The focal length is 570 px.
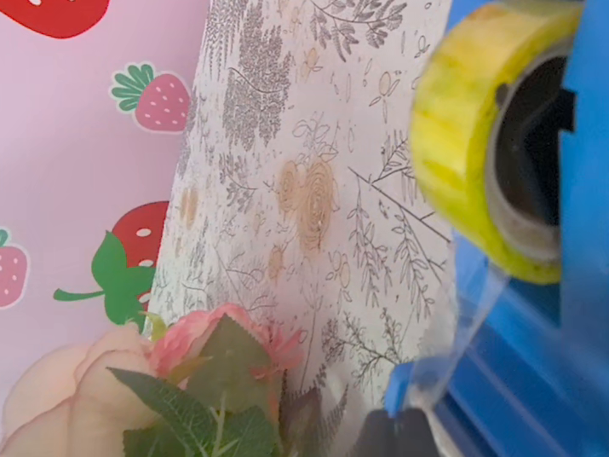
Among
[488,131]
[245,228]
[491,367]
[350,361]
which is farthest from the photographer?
[245,228]

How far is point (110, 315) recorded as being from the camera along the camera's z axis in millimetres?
769

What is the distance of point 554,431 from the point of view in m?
0.103

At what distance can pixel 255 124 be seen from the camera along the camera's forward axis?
0.393m

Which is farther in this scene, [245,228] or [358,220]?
[245,228]

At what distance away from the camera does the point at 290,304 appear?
30.7 cm

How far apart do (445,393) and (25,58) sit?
623mm

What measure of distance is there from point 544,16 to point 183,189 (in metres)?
0.543

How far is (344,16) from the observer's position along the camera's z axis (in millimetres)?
274

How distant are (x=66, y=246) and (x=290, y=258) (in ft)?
1.572

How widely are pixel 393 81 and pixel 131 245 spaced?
22.53 inches

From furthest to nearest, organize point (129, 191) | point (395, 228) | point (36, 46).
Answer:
point (129, 191) > point (36, 46) > point (395, 228)

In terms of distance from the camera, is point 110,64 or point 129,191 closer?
point 110,64

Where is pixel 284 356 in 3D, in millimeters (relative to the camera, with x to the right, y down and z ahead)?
(-7, 57, 305)

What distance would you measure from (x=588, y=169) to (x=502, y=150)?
1.3 cm

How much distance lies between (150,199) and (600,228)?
26.91 inches

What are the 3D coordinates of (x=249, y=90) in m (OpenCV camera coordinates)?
(-0.037, -0.093, 0.412)

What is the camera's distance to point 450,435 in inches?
4.33

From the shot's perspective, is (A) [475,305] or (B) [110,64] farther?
(B) [110,64]

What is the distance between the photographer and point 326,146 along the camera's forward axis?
280 mm

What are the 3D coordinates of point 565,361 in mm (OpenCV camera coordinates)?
(45, 21, 97)

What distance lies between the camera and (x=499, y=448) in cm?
10.5

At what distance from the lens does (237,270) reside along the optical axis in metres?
0.401
